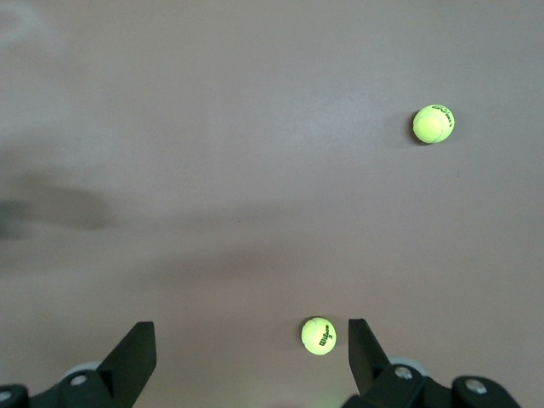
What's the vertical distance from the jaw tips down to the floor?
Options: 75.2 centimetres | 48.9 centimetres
48.9 centimetres
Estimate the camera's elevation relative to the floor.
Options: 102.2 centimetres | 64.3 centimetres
64.3 centimetres
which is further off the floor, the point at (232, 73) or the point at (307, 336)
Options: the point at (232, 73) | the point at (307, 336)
the point at (307, 336)
